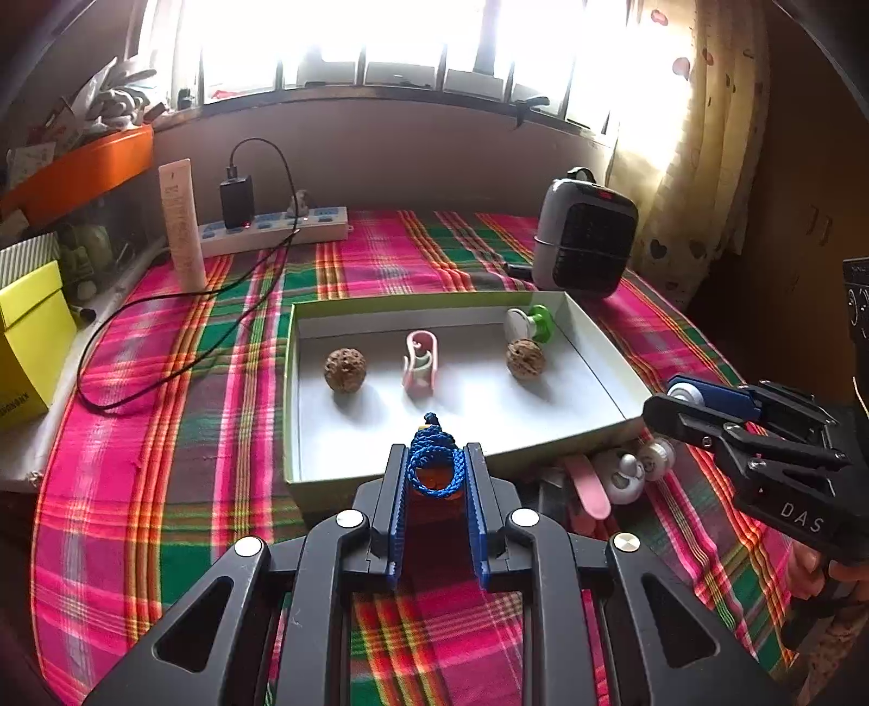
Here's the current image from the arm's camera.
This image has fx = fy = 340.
[request] Does the walnut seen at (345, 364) measure over 40 mm across? Answer yes or no.
[reply] No.
[request] To get the white tray seen at (586, 401) over to the pink clip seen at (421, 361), would it have to go right or left in the image?
[reply] left
[request] Which way along the image's horizontal axis does the white tray seen at (586, 401) need to go to meet the walnut? Reply with left or right.
[reply] left
